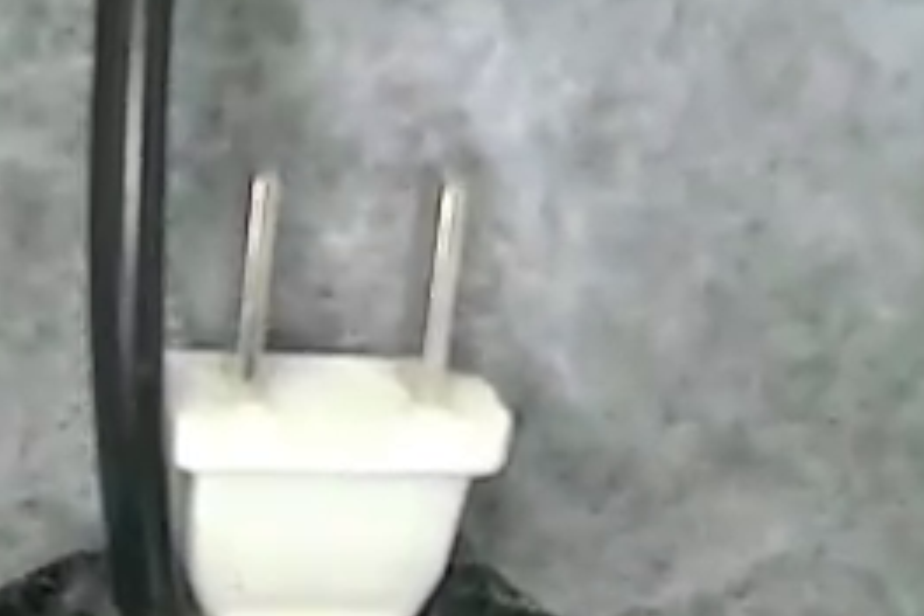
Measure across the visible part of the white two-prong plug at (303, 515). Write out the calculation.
Real span ≈ 1.9 cm
Endpoints: (180, 527), (463, 501)
Span in the image = sqrt((463 - 180)^2 + (527 - 501)^2) = 284 px
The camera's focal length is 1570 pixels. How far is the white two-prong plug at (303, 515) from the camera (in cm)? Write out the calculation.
Depth = focal length * real span / span in the image = 1570 * 1.9 / 284 = 10.5 cm
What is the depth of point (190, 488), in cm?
10.4
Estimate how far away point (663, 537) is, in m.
0.118
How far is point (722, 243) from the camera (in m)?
0.110
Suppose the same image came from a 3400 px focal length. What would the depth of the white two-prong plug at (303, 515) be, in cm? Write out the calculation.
Depth = focal length * real span / span in the image = 3400 * 1.9 / 284 = 22.7 cm
